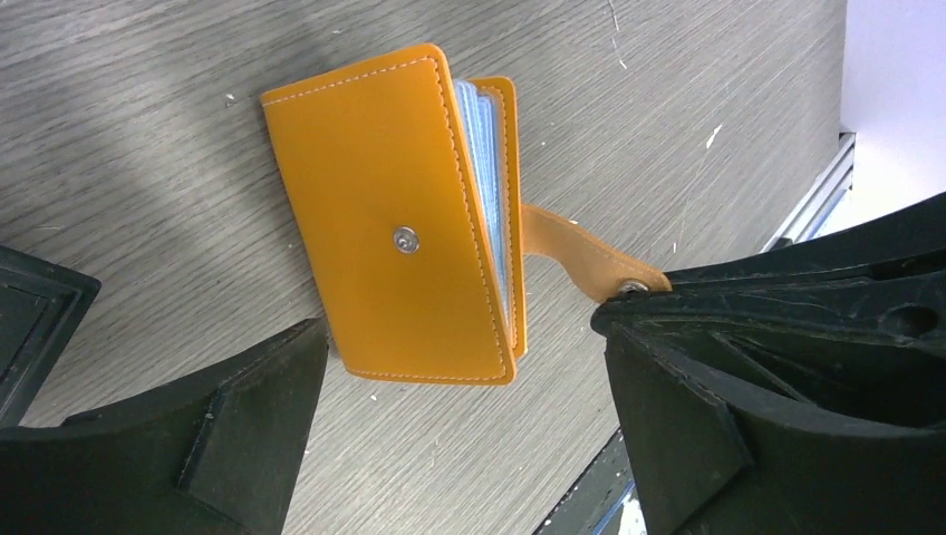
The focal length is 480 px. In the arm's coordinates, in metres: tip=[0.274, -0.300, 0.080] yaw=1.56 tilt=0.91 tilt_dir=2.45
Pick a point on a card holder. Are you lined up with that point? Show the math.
Card holder: pixel (395, 136)
Going straight down, the gripper lands at: (456, 325)
Gap right in the picture ≈ -0.016 m
Gap up in the picture ≈ 0.057 m
Picture right, in the arm's axes = (cos(yaw), sin(yaw)) = (cos(1.56), sin(1.56)) = (0.011, 1.000)
Picture up, in the arm's axes = (-sin(yaw), cos(yaw)) = (-1.000, 0.011)
Move = gap right × picture right + gap up × picture up = -0.016 × (0.011, 1.000) + 0.057 × (-1.000, 0.011) = (-0.057, -0.015) m
Goal = tip + move = (0.274, -0.300) + (-0.057, -0.015) = (0.217, -0.315) m
Distance to move = √((-0.057)² + (-0.015)²) = 0.059 m
Lined up (within 0.02 m)? 0.059 ≥ 0.02, so no
